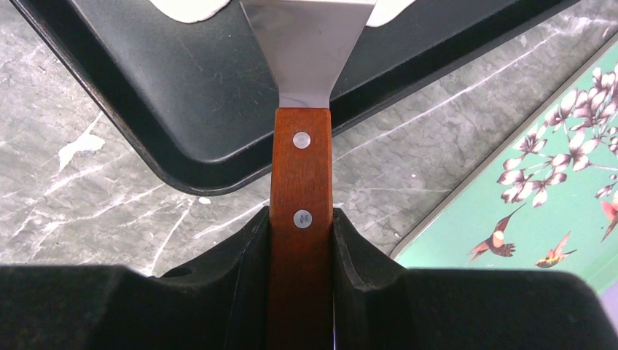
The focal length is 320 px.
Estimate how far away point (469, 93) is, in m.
0.26
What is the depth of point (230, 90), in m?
0.20
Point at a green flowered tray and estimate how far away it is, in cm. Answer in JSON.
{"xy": [526, 216], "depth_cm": 32.8}
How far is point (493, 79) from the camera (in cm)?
25.6
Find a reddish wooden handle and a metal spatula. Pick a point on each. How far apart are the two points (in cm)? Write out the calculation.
Reddish wooden handle: at (299, 322), depth ≈ 10.9 cm
Metal spatula: at (307, 30), depth ≈ 13.6 cm
Gap in the image plane ≈ 11.3 cm
Depth gap = 13.6 − 10.9 = 2.7 cm
Distance = √(gap in the image plane² + depth gap²) = √(11.3² + 2.7²) = 11.6 cm
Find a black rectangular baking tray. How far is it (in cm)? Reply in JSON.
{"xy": [174, 76], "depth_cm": 19.3}
